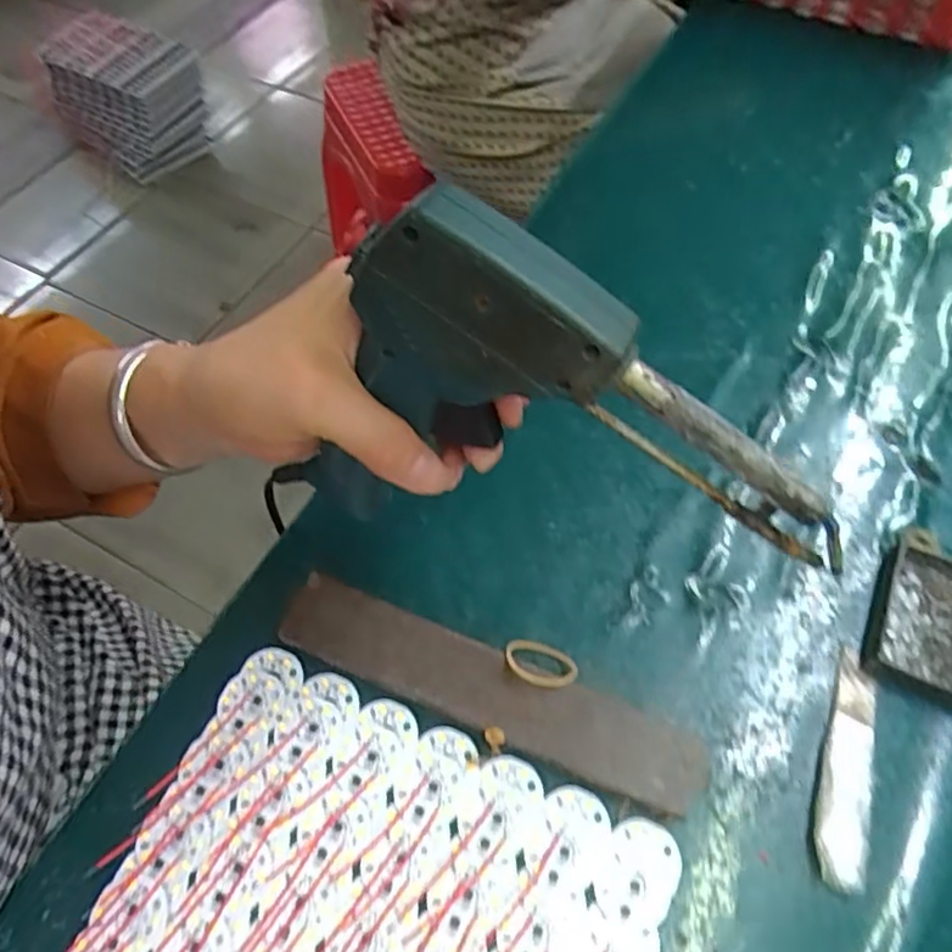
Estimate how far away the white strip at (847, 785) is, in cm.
31.4
